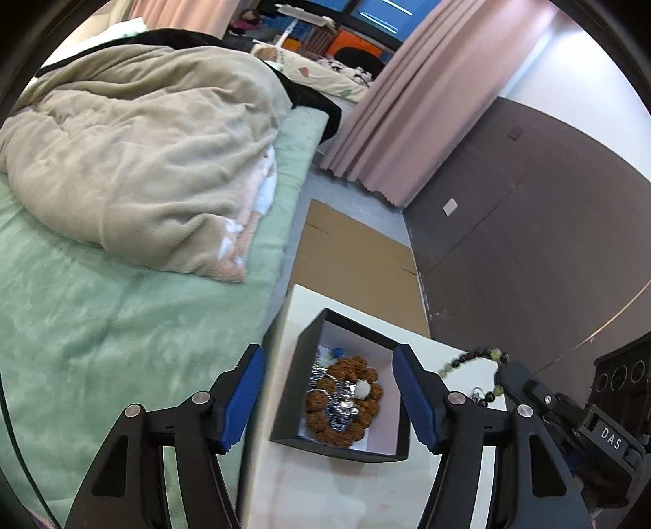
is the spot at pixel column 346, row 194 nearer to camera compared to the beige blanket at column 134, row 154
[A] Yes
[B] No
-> B
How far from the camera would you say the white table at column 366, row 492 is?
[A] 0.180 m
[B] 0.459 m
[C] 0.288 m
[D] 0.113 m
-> A
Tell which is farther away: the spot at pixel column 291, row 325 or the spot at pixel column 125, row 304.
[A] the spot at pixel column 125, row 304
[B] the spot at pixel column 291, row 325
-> B
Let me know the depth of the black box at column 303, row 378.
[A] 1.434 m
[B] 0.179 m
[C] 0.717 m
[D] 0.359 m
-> B
